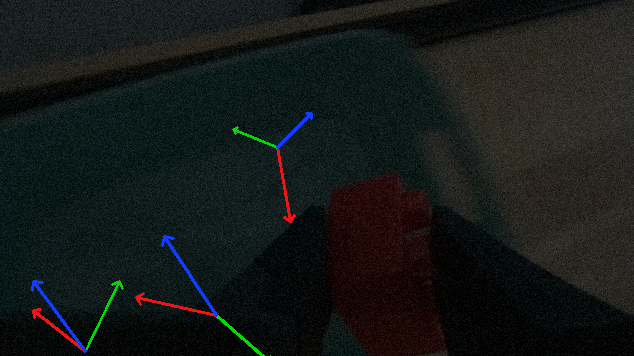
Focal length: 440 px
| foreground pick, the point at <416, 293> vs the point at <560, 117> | the point at <416, 293> |
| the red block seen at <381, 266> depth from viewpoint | 8.8cm |
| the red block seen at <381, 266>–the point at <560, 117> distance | 30.4cm |
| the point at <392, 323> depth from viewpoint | 9.7cm |
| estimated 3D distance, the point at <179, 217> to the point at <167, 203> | 0.9cm |
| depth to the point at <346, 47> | 19.6cm |
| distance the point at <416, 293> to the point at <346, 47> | 13.5cm |
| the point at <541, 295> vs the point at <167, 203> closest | the point at <541, 295> |
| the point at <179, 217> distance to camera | 23.2cm |
